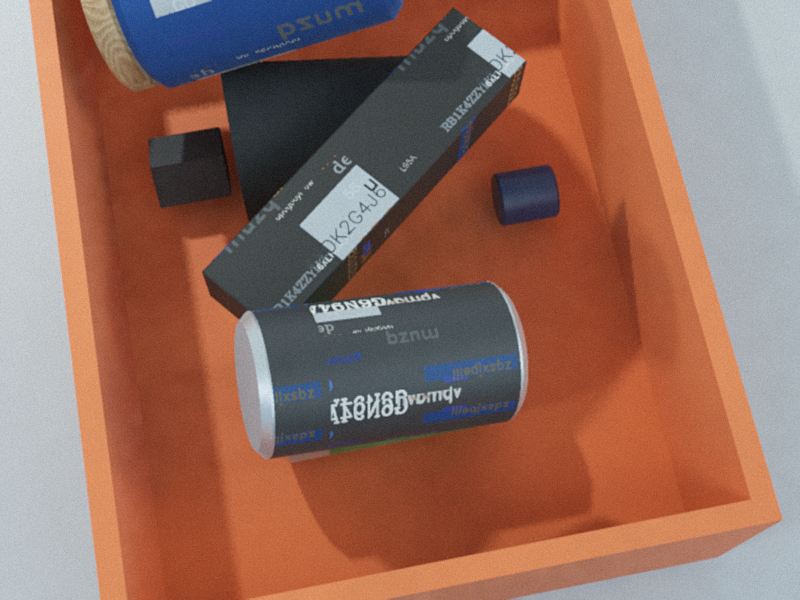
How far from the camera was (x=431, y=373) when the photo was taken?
563mm

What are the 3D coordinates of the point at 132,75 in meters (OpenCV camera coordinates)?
(-0.134, -0.113, 0.652)

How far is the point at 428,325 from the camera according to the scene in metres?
0.57

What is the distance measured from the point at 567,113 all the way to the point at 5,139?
1.088 feet

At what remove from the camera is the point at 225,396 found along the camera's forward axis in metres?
0.71

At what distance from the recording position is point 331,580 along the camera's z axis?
0.68 metres

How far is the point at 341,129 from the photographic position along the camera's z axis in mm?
638

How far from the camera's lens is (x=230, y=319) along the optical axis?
725 millimetres

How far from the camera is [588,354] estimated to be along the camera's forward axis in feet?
2.36

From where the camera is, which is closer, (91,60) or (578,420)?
(578,420)

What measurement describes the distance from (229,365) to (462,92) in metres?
0.20

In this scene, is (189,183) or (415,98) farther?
(189,183)

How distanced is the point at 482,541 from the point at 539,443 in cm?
6.2

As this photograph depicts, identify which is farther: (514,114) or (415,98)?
(514,114)

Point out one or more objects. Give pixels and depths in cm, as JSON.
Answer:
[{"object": "box", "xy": [369, 172], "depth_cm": 63.1}, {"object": "can", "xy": [379, 368], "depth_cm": 55.7}]

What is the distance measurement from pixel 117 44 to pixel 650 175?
0.27 metres

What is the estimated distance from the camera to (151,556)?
0.65 m

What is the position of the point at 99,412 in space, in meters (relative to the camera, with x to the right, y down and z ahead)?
(-0.136, 0.051, 0.587)
